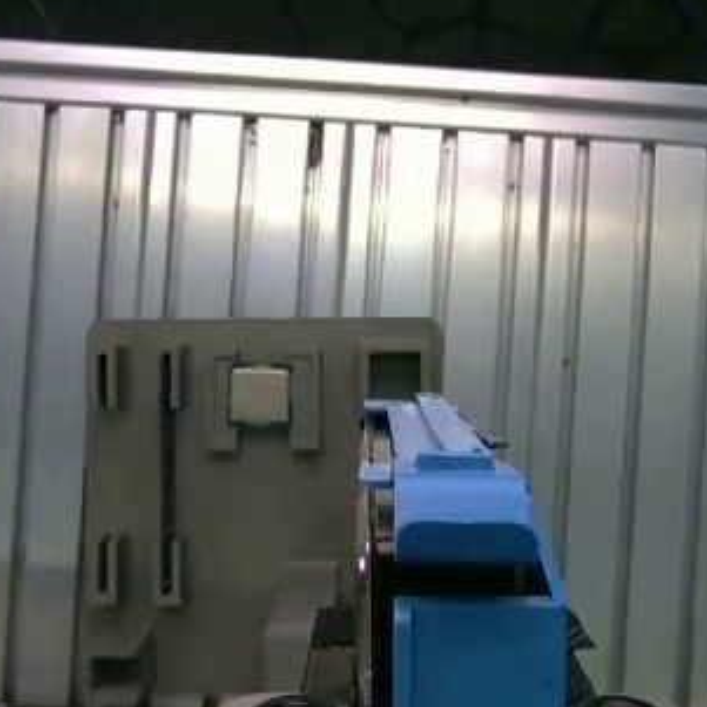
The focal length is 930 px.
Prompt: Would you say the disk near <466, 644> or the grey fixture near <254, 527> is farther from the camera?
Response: grey fixture

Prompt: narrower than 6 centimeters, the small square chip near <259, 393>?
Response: Yes.

